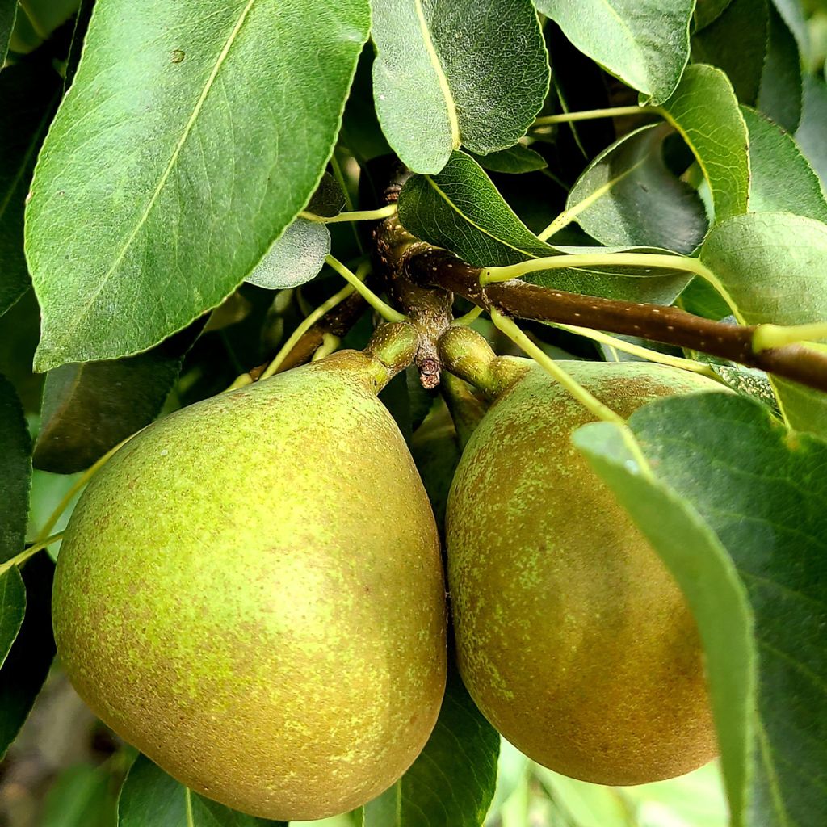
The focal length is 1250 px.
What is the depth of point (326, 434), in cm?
23.1
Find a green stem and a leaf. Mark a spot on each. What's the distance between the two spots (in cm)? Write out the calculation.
Green stem: at (609, 261), depth ≈ 22.8 cm
Leaf: at (505, 237), depth ≈ 23.3 cm
Offset across the image ≈ 1.9 cm
Depth offset = 23.3 - 22.8 = 0.5 cm
Distance = √(offset across the image² + depth offset²) = √(1.9² + 0.5²) = 2.0 cm
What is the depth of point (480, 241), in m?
0.240
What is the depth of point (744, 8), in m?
0.300
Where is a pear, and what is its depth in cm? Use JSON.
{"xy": [262, 595], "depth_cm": 21.0}
